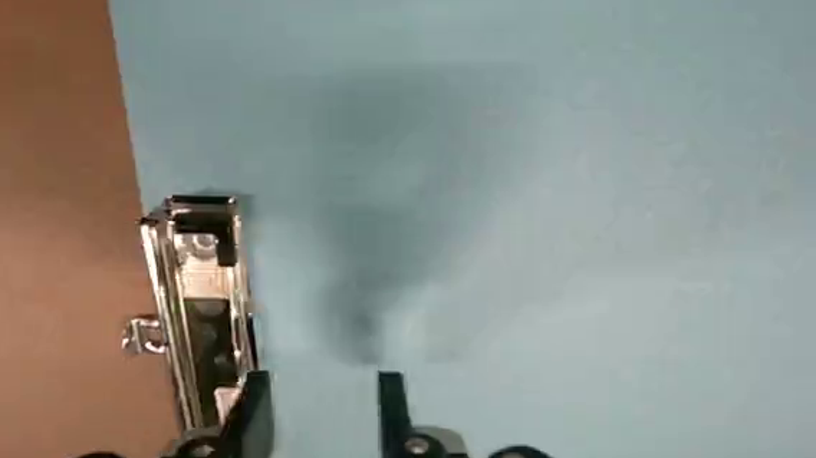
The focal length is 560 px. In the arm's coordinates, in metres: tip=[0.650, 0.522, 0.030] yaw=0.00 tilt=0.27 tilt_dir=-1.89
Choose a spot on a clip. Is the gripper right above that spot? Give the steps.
Clip: pixel (191, 299)
Where the gripper would land: (336, 351)
Offset right in the image ≈ -0.040 m
Offset up in the image ≈ 0.023 m
Image right, in the arm's axes = (cos(yaw), sin(yaw)) = (cos(0.00), sin(0.00)) = (1.000, 0.000)
Image up, in the arm's axes = (-sin(yaw), cos(yaw)) = (0.000, 1.000)
Move = offset right · image right + offset up · image up = -0.040 · (1.000, 0.000) + 0.023 · (0.000, 1.000) = (-0.040, 0.023) m
Target = tip + move = (0.650, 0.522) + (-0.040, 0.023) = (0.610, 0.545) m
Distance to move = √((-0.040)² + 0.023²) = 0.046 m
Lined up (within 0.02 m)? 0.046 ≥ 0.02, so no
